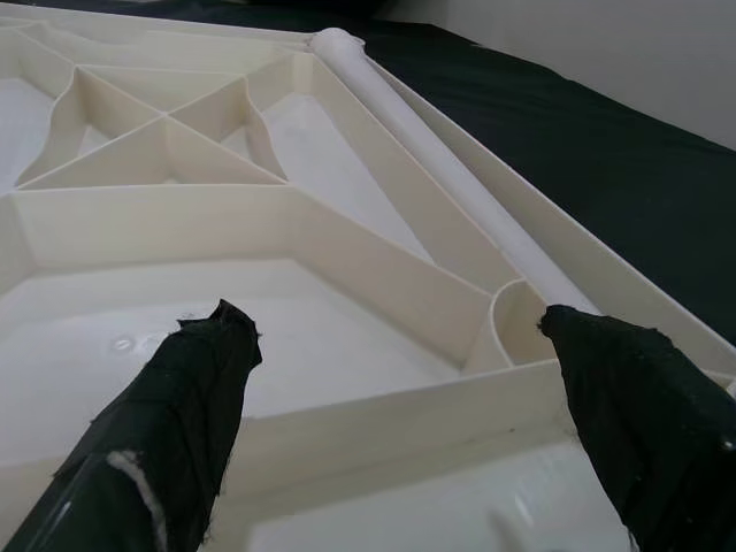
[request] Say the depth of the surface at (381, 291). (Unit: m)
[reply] 0.191
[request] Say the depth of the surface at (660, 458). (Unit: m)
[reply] 0.066
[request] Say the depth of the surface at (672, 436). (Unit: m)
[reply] 0.064
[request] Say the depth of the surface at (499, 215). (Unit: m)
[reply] 0.223
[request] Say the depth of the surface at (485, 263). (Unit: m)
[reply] 0.199
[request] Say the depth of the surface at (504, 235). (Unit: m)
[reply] 0.211
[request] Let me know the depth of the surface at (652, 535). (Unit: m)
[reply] 0.067
